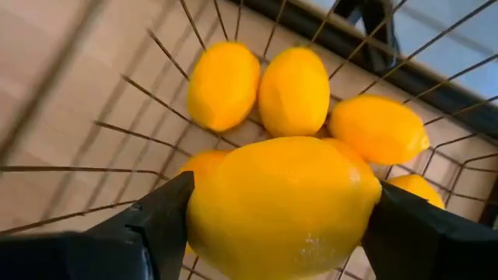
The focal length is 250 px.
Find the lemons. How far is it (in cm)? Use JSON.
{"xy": [293, 92], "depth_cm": 17.0}
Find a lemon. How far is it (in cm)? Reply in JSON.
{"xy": [284, 206], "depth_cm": 7.4}
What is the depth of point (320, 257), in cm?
7.6
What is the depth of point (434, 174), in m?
0.221
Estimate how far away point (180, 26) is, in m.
0.223
